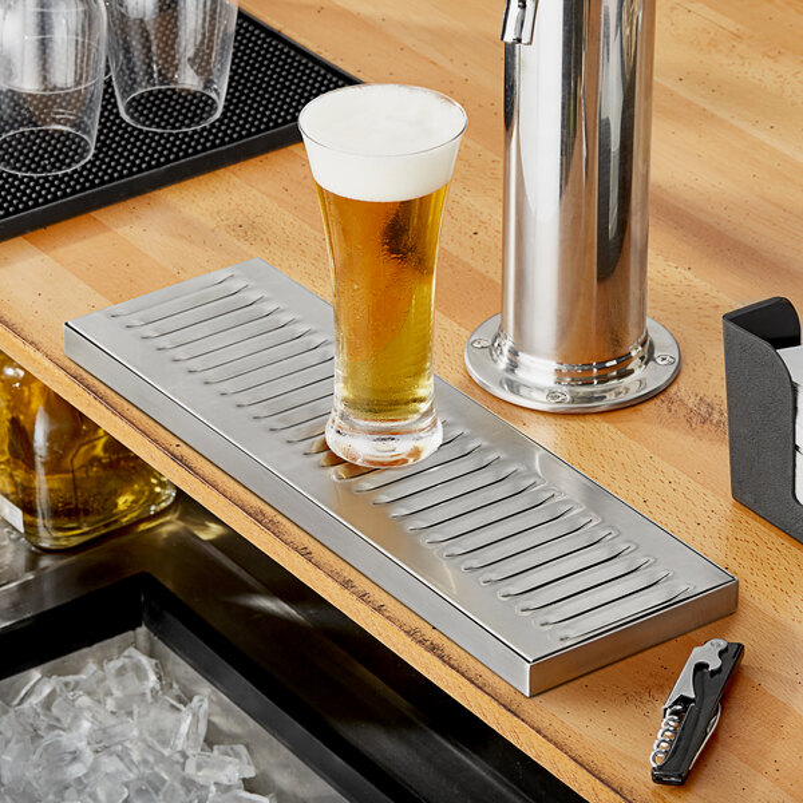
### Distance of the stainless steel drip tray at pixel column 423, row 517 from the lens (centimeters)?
113.0 cm

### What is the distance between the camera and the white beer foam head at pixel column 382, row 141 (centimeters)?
108.9 cm

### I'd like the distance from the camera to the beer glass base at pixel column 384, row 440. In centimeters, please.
116.2 cm

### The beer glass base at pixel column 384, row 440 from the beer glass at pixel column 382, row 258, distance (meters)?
0.107 m

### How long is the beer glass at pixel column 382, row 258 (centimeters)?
17.8 cm

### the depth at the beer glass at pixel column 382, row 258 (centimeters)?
109.8 cm

